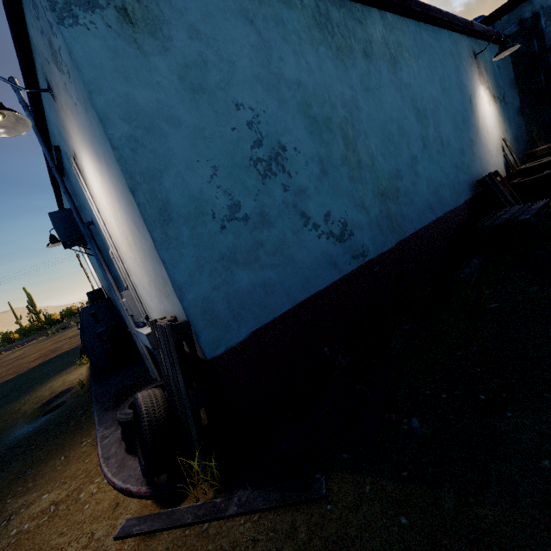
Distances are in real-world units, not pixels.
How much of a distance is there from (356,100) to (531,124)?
806cm

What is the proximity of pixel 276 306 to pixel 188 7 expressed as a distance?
263 centimetres

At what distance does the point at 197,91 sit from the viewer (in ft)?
7.43

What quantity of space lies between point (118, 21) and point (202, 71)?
625 mm

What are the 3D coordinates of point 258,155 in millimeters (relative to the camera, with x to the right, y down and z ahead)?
(-156, -1116, 2561)

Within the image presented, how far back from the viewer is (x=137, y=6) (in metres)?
2.05

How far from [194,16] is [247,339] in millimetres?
2744

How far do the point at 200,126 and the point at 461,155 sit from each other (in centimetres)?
520

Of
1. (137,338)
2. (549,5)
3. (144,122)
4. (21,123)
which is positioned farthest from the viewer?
(549,5)

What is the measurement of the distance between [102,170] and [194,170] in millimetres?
838

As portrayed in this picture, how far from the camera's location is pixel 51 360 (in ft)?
41.1

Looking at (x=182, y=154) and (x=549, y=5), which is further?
(x=549, y=5)

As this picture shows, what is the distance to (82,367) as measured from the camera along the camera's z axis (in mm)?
8094

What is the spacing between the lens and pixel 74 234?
4902 millimetres

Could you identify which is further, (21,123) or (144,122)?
(21,123)

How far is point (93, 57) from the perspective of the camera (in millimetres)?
1856

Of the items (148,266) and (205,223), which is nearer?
(205,223)

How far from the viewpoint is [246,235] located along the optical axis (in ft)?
7.92

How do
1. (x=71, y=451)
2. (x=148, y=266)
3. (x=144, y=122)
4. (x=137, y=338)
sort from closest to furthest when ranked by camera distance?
1. (x=144, y=122)
2. (x=148, y=266)
3. (x=71, y=451)
4. (x=137, y=338)

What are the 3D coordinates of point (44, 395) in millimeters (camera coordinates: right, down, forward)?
(-5670, 2946, 6758)

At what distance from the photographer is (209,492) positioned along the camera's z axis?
203 centimetres

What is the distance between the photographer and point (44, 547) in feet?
7.04

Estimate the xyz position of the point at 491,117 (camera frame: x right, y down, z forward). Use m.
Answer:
(5.01, -3.67, 6.40)
